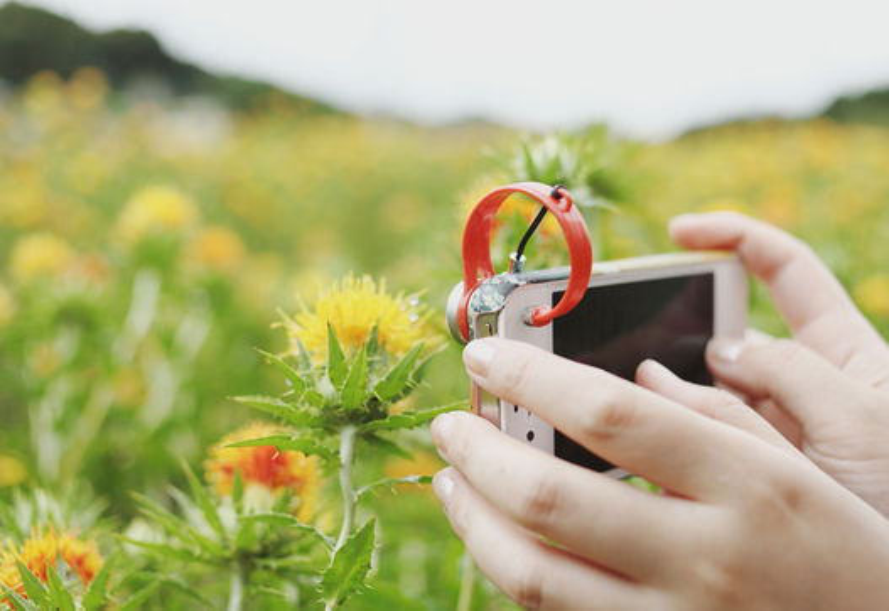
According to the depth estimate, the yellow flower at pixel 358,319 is 219 millimeters from the camera.
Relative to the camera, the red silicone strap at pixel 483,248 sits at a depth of 210 millimeters.
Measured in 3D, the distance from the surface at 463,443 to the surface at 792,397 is 158 millimeters.
